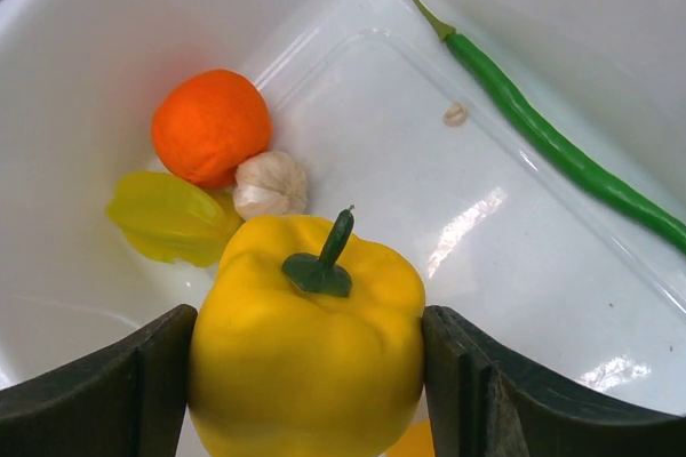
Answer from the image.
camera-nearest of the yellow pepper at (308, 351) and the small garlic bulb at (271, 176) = yellow pepper
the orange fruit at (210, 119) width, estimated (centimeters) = 7.0
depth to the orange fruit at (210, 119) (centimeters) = 27.9
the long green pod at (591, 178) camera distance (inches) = 10.8
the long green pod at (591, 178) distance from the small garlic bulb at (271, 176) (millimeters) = 181
